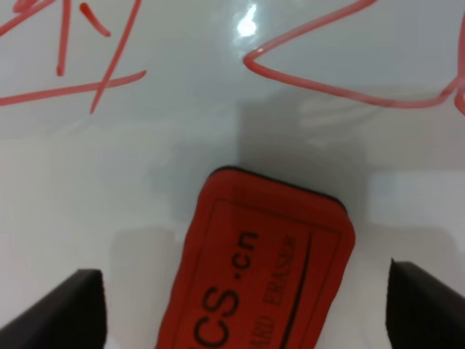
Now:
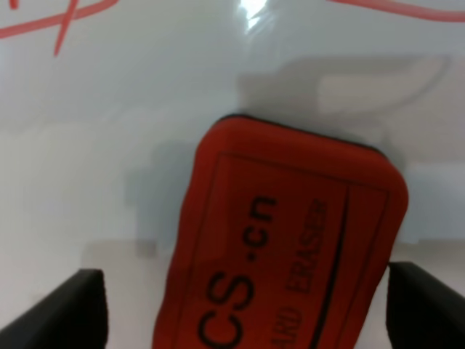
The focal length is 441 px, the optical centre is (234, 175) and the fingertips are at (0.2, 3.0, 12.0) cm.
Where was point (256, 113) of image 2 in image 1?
[245, 164]
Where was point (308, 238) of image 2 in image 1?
[281, 264]
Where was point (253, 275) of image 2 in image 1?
[238, 290]
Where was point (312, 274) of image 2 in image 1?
[283, 291]
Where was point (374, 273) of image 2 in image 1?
[330, 291]
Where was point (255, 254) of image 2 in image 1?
[240, 274]
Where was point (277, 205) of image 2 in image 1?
[259, 238]
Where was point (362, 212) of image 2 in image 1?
[320, 246]
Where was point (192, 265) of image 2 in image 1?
[192, 281]
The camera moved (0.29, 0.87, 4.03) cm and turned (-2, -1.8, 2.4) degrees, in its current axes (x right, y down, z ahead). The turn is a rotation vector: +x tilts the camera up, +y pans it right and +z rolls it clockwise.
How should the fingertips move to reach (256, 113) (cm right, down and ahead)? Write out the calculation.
Same point in image 1: (245, 164)
Lens distortion: small
Without the rotation = (245, 164) rotated by (2, 1.8, -2.4) degrees = (258, 148)
Parallax in y = 148 - 113 = 35 px
Pixels from centre = 148 - 175 = -27 px
Depth = (focal length * move down - pixels from centre * move ahead) / parallax = (441 * 0.87 - (-27) * 4.03) / 35 = (383.67 - (-108.81)) / 35 = 492.48 / 35 = 14.1 cm
Right of the camera = (x - centre x) * depth / focal length = (256 - 234) * 14.1 / 441 = 0.7 cm
Down from the camera = (y - centre y) * depth / focal length = (113 - 175) * 14.1 / 441 = -2.0 cm
From the fingertips = (right, down, depth) - fingertips = (0.7, -2.0, 14.1) - (0.2, 3.0, 12.0) = (0.5, -5.0, 2.1) cm
Would closing now pinch that exact spot? no
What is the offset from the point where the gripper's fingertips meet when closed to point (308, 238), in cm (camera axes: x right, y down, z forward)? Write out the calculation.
Same point in image 1: (281, 264)
Lens distortion: small
Without the rotation = (281, 264) rotated by (2, 1.8, -2.4) degrees = (298, 246)
Parallax in x = 298 - 308 = -10 px
Pixels from centre = 298 - 234 = 64 px
Depth = (focal length * move right - pixels from centre * move ahead) / parallax = (441 * 0.29 - 64 * 4.03) / (-10) = (127.89 - 257.92) / (-10) = -130.03 / (-10) = 13.0 cm
Right of the camera = (x - centre x) * depth / focal length = (308 - 234) * 13.0 / 441 = 2.2 cm
Down from the camera = (y - centre y) * depth / focal length = (238 - 175) * 13.0 / 441 = 1.9 cm
From the fingertips = (right, down, depth) - fingertips = (2.2, 1.9, 13.0) - (0.2, 3.0, 12.0) = (2.0, -1.1, 1.0) cm
Would closing now pinch that exact spot? maybe
